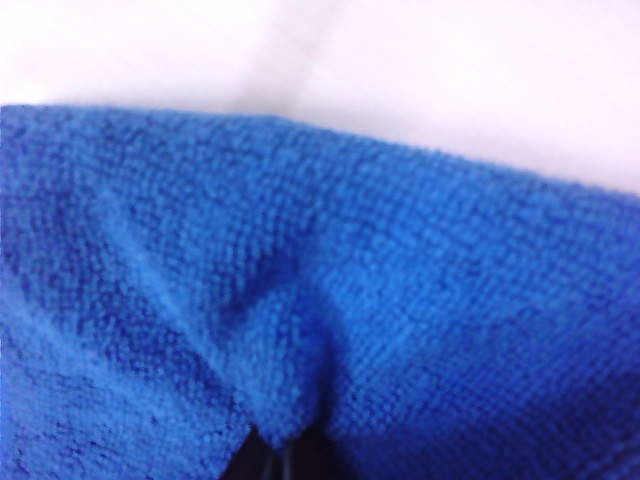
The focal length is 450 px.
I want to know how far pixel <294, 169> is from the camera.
roughly 8.0 cm

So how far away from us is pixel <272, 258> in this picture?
roughly 8.4 cm

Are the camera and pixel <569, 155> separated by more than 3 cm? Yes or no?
yes

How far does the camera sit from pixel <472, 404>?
roughly 8.4 cm

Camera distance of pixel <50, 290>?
roughly 9.9 cm

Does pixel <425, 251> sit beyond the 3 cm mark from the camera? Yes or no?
yes

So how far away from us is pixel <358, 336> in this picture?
roughly 8.4 cm

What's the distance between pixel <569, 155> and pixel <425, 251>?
roughly 3.1 cm

